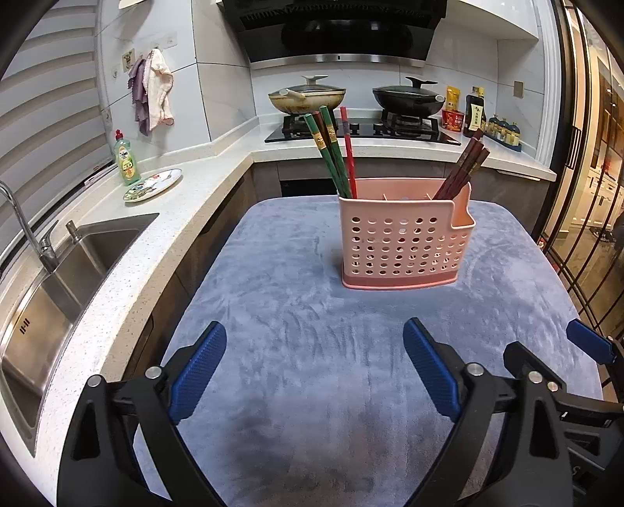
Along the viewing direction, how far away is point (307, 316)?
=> Looks like 12.5 inches.
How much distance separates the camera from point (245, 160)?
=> I'd say 27.1 inches.
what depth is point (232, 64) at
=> That's 30.3 inches.
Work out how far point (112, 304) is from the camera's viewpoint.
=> The depth is 10.1 inches.
